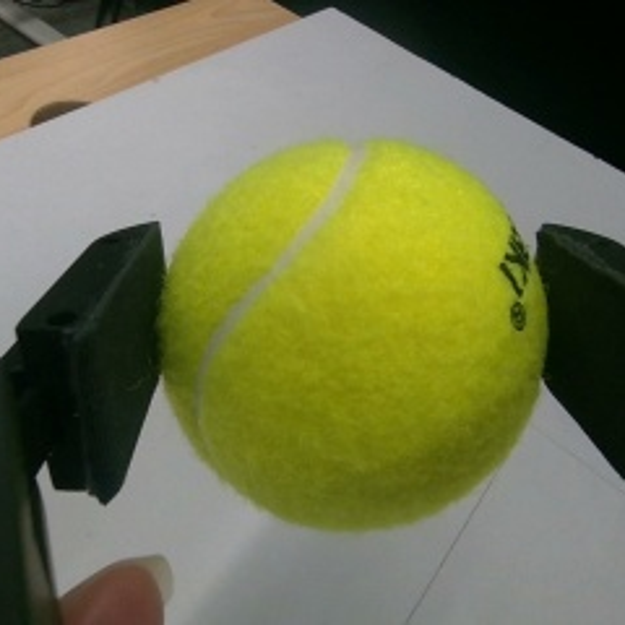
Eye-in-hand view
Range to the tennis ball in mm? 83 mm or so.
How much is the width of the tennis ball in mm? Somewhere near 66 mm.
